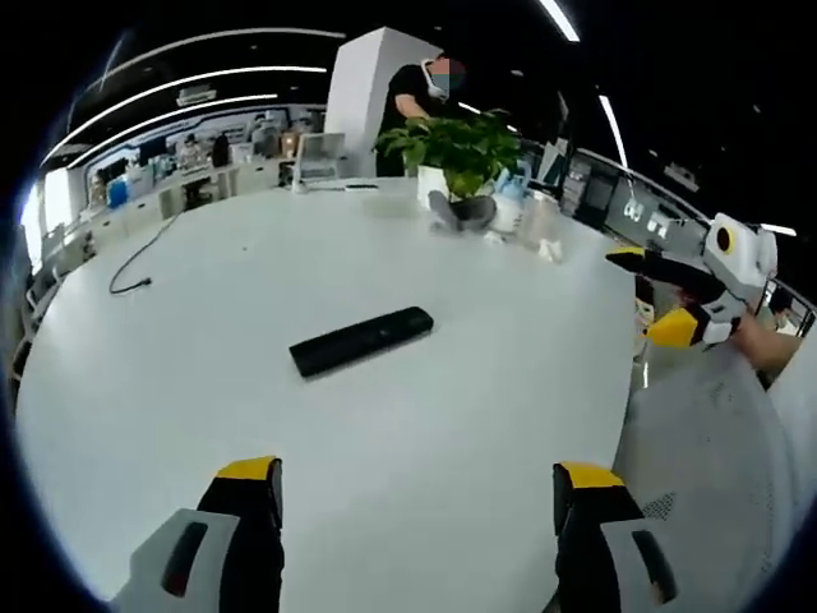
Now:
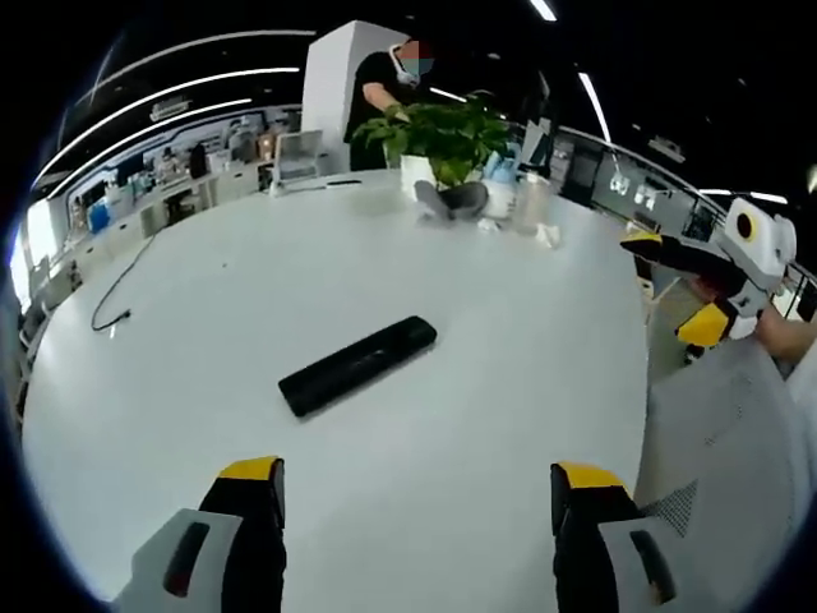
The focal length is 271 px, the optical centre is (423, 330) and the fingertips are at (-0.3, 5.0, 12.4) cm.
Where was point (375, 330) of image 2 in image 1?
[379, 315]
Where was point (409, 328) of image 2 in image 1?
[409, 316]
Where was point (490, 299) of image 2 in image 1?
[488, 301]
